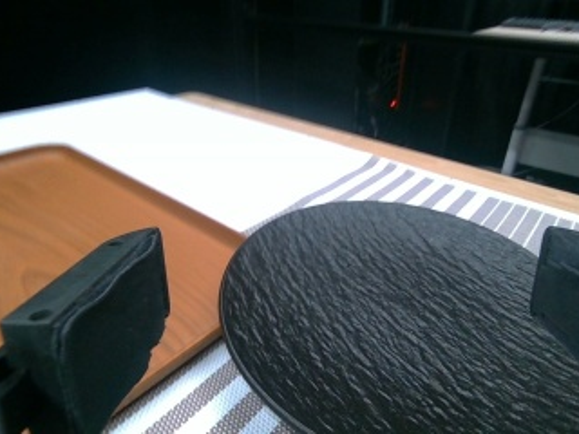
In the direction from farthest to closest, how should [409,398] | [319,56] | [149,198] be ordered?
[319,56] > [149,198] > [409,398]

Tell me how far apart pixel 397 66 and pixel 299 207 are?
69.83 inches

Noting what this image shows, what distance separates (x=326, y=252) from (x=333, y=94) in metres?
1.676

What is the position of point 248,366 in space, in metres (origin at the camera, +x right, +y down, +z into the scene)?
(-0.018, 0.067, 0.178)

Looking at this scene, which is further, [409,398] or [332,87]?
[332,87]

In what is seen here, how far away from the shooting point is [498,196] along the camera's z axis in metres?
0.379

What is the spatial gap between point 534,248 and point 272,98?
1.406 m

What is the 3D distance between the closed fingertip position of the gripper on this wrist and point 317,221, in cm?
17.9

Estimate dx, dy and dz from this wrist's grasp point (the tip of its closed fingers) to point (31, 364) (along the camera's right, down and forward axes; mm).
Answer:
(-53, 15, -52)

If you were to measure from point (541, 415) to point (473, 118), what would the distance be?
1708 millimetres

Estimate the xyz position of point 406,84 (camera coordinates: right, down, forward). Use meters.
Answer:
(0.570, -0.647, 1.880)

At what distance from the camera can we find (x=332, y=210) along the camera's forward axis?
0.301 metres

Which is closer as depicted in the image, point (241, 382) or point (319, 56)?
point (241, 382)

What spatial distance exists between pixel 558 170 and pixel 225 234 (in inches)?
62.48

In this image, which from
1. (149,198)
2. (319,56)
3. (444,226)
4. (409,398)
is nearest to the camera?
(409,398)

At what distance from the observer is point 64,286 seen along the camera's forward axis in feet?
0.223

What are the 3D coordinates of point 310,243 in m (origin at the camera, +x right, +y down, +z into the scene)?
(0.015, 0.018, 0.273)

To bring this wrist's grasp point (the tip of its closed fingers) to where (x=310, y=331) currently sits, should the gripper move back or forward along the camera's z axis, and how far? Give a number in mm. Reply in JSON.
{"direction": "forward", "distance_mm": 99}

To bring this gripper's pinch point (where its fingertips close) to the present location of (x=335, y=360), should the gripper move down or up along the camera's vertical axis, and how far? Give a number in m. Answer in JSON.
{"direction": "down", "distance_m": 0.065}

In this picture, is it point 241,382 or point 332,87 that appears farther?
point 332,87

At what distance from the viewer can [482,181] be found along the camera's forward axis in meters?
0.421

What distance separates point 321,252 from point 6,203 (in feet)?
0.961

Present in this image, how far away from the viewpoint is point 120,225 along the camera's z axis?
33.1 cm

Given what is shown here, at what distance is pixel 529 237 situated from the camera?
0.314m

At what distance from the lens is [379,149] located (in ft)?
1.675

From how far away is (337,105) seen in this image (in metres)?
1.863

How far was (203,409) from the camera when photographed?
0.191 meters
